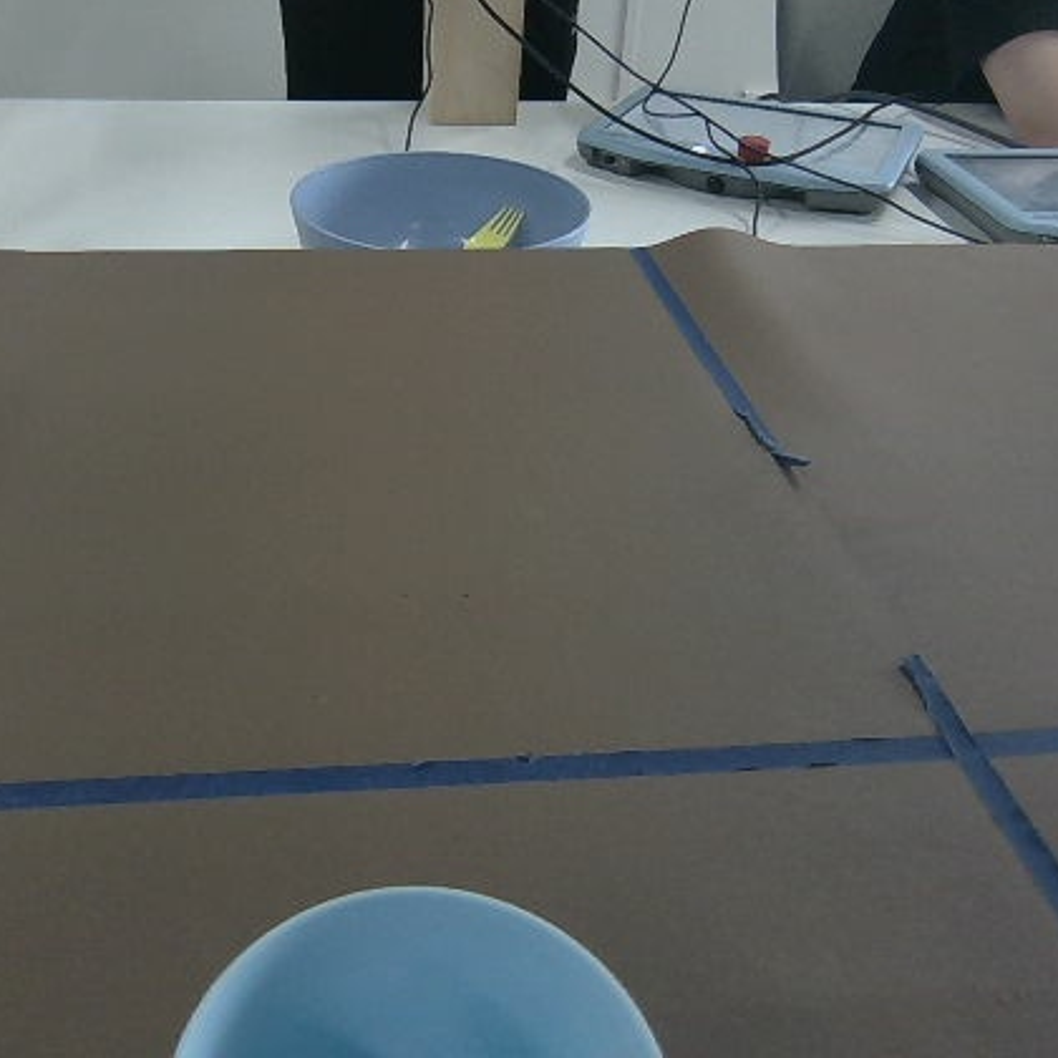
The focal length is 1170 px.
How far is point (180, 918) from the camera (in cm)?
29.7
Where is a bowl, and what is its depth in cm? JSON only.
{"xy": [409, 200], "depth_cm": 83.1}
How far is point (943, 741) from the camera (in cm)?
35.8
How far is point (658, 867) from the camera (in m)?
0.315
